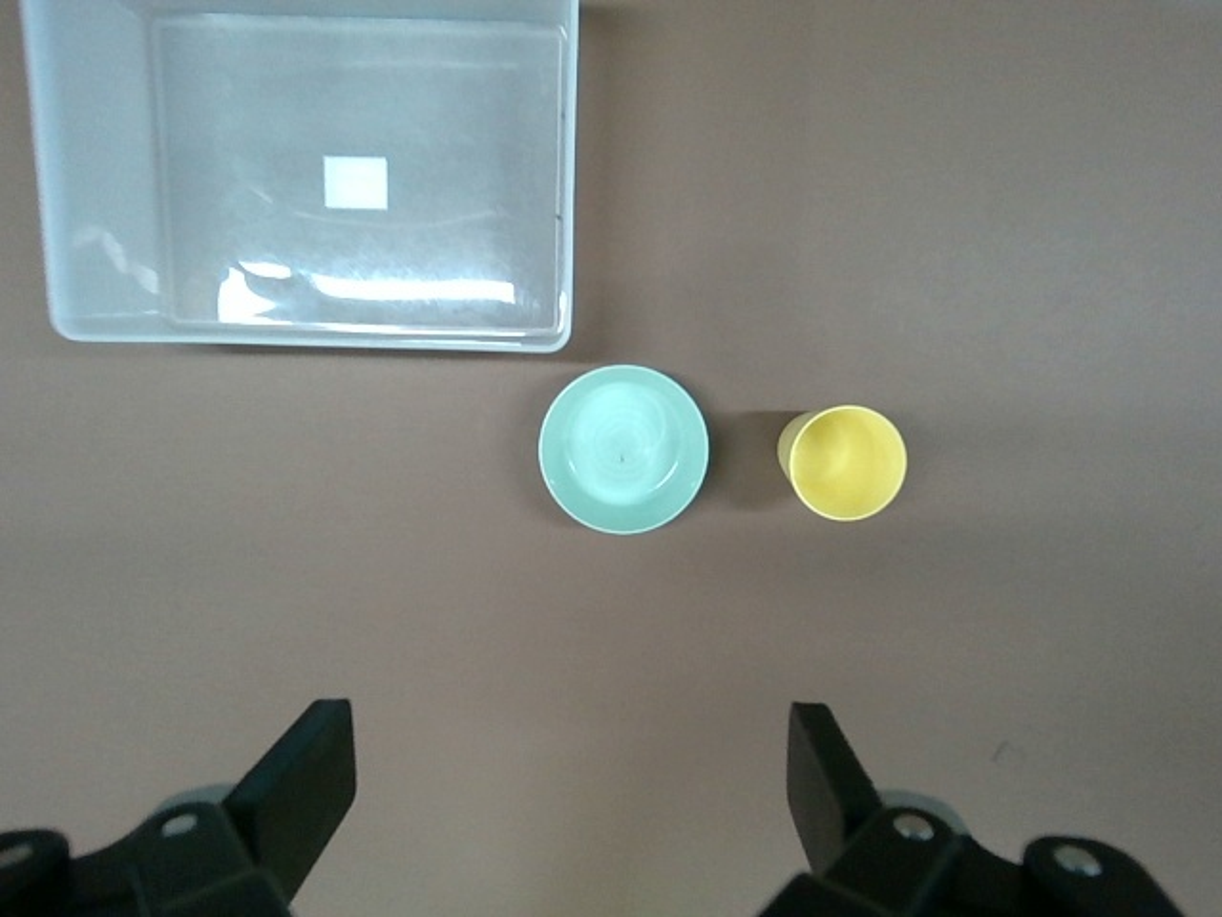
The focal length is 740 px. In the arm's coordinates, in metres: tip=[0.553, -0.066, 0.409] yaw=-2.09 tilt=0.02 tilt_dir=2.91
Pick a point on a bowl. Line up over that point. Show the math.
Bowl: pixel (625, 449)
Spot straight below the gripper: (601, 492)
Gap right in the image ≈ 0.019 m
Gap up in the image ≈ 0.032 m
Image right, in the arm's axes = (cos(yaw), sin(yaw)) = (cos(-2.09), sin(-2.09)) = (-0.496, -0.868)
Image up, in the arm's axes = (-sin(yaw), cos(yaw)) = (0.868, -0.496)
Move = gap right × image right + gap up × image up = 0.019 × (-0.496, -0.868) + 0.032 × (0.868, -0.496) = (0.018, -0.032) m
New position = tip + move = (0.553, -0.066) + (0.018, -0.032) = (0.571, -0.098) m
Distance to move = √(0.018² + (-0.032)²) = 0.037 m
Lined up already (within 0.02 m)? 0.037 ≥ 0.02, so no
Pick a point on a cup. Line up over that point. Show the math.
Cup: pixel (844, 461)
Spot straight below the gripper: (601, 492)
Gap right in the image ≈ 0.184 m
Gap up in the image ≈ 0.020 m
Image right, in the arm's axes = (cos(yaw), sin(yaw)) = (cos(-2.09), sin(-2.09)) = (-0.496, -0.868)
Image up, in the arm's axes = (-sin(yaw), cos(yaw)) = (0.868, -0.496)
Move = gap right × image right + gap up × image up = 0.184 × (-0.496, -0.868) + 0.020 × (0.868, -0.496) = (-0.074, -0.170) m
New position = tip + move = (0.553, -0.066) + (-0.074, -0.170) = (0.479, -0.236) m
Distance to move = √((-0.074)² + (-0.170)²) = 0.185 m
Lined up already (within 0.02 m)? 0.185 ≥ 0.02, so no
